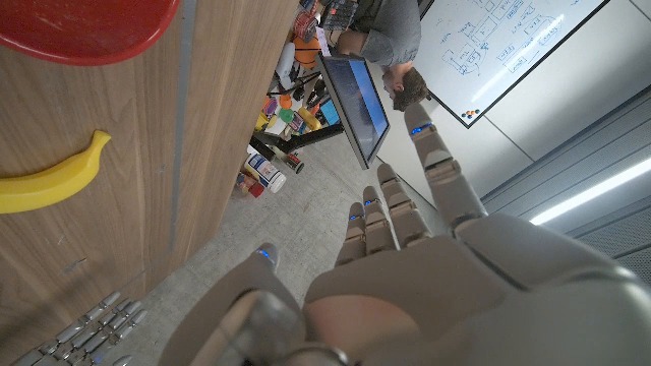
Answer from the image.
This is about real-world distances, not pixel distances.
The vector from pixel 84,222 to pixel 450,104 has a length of 6.8 feet.
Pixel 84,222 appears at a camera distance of 1.3 feet.
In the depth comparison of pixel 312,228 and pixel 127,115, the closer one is pixel 127,115.
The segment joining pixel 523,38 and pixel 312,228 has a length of 5.7 feet.
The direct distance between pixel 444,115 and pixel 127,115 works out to 7.4 feet.
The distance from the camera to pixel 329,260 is 4.5 feet.
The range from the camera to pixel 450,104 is 5.8 feet.
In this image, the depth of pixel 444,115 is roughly 6.7 feet.
